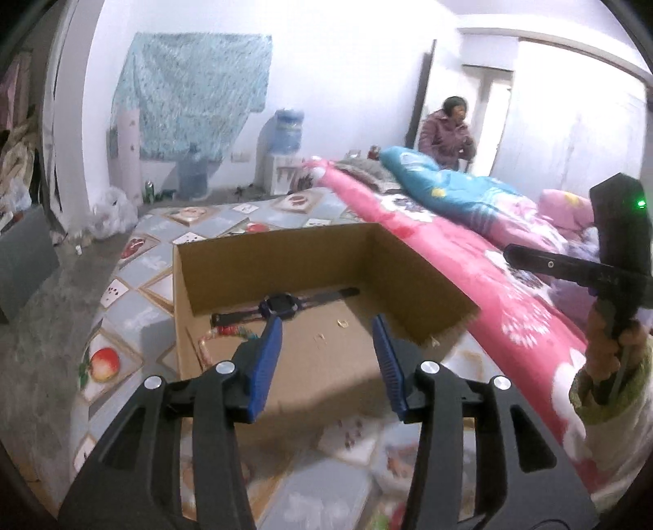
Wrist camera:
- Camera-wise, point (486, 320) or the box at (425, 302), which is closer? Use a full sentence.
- When point (486, 320) and the box at (425, 302) are compared by distance to the camera, the closer is the box at (425, 302).
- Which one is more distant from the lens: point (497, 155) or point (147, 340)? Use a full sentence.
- Of point (497, 155) and point (147, 340), the one with the larger depth is point (497, 155).
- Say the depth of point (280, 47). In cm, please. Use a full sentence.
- The camera's distance to point (280, 47) comes out to 155.4 cm.
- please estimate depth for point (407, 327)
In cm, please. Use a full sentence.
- Along the camera's viewing axis, point (407, 327) is 36.3 cm out.
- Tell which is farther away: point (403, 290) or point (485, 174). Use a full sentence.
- Of the two, point (403, 290) and point (485, 174), the farther is point (485, 174).
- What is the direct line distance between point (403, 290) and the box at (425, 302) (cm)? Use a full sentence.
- The direct distance between point (403, 290) and the box at (425, 302) works out to 4.3 cm.
